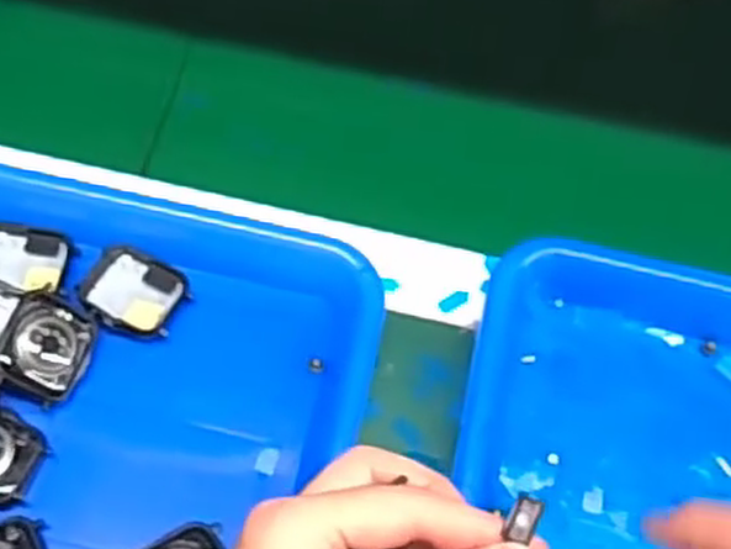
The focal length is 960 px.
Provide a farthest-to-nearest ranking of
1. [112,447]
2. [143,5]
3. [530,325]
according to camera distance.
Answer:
[143,5], [530,325], [112,447]

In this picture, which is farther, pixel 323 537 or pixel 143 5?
pixel 143 5

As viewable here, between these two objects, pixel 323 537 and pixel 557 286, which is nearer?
pixel 323 537

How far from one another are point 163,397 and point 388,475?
0.131 meters

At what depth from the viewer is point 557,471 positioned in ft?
1.338

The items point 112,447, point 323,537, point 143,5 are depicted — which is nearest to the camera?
point 323,537

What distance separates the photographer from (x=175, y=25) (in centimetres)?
105.5

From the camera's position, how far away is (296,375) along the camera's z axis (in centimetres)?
41.7

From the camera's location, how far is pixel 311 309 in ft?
1.409

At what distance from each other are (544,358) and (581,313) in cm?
3.0

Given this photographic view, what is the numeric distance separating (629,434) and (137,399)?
0.214 m

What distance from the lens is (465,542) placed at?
28.6 centimetres

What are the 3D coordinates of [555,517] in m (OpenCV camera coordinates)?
(0.077, 0.101, 0.398)

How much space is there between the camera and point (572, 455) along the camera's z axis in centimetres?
41.3

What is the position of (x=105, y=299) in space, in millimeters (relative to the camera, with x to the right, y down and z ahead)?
(-118, 11, 422)

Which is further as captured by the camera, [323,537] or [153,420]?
[153,420]

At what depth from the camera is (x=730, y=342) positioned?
1.475 feet

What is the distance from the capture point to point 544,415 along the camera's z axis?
16.63 inches

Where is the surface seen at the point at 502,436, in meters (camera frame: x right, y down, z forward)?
(0.058, 0.070, 0.412)

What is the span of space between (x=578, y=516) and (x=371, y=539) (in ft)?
0.475

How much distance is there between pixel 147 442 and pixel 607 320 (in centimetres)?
21.5

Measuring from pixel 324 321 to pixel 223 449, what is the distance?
0.239 feet

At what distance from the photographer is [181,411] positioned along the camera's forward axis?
1.335ft
